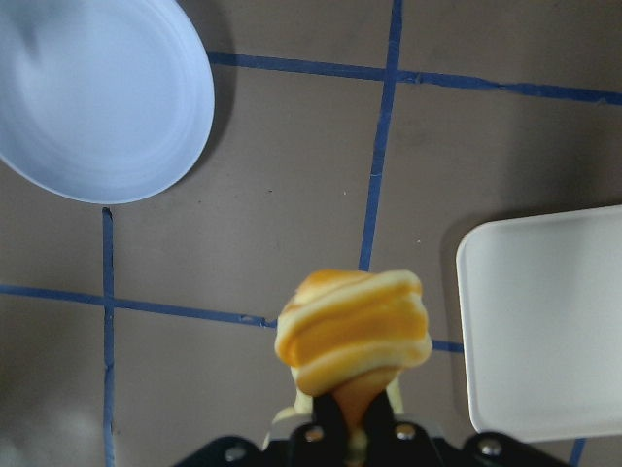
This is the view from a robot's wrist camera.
Input: In this picture, how far from the camera is the spot at pixel (191,431)? Tell me briefly.
Output: That's 0.479 meters.
Input: In this picture, how far from the camera is the spot at pixel (368,275)? Tell me briefly.
Output: That's 0.153 meters.
Input: In this picture, how far from the camera is the spot at pixel (46,250)? Tell me briefly.
Output: That's 0.445 meters.
Input: In this picture, how far from the camera is the spot at pixel (263,385)? Tell me briefly.
Output: That's 0.460 meters.
Input: In this picture, how far from the camera is the spot at pixel (297,408)? Tell me briefly.
Output: That's 0.144 meters.
Input: In this picture, how far from the camera is the spot at pixel (358,239)? Tell me briefly.
Output: That's 0.417 meters.
Input: Give me the depth of the spot at pixel (4,26). Tell me briefly.
Output: Close to 0.386 meters.
